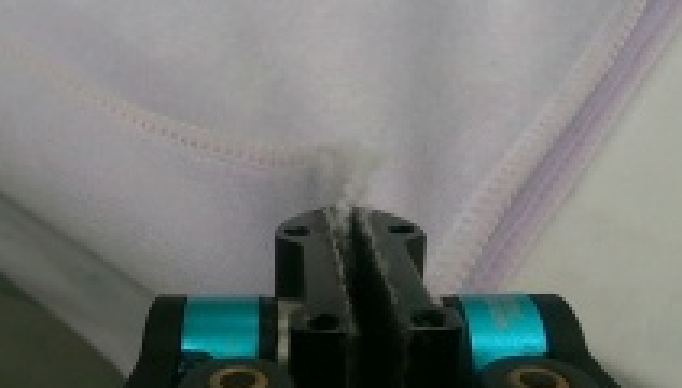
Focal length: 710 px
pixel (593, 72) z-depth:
17.6 cm.
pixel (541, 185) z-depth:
15.7 cm.
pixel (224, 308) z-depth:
8.3 cm.
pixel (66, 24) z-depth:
18.8 cm.
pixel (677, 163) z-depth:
16.3 cm.
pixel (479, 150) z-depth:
15.9 cm.
